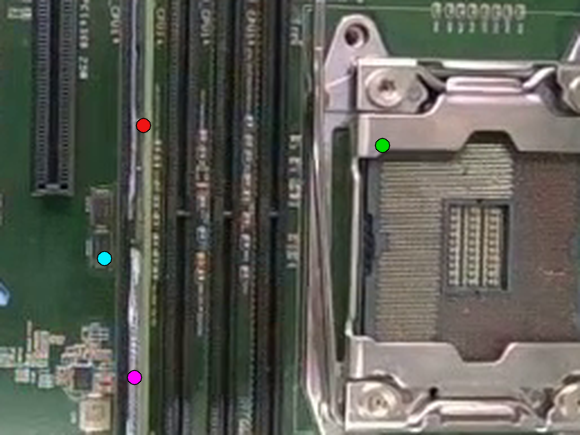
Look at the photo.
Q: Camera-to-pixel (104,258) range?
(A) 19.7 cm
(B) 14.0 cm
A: A
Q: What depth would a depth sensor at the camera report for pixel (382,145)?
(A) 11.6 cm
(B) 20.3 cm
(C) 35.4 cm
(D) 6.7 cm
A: B
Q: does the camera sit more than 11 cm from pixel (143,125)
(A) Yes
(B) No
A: A
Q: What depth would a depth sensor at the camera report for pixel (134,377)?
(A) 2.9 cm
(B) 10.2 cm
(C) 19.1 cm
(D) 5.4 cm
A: C
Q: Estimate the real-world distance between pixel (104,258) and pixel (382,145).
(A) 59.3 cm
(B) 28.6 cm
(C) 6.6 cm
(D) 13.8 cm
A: C
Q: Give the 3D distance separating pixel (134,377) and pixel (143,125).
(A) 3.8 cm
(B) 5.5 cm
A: B
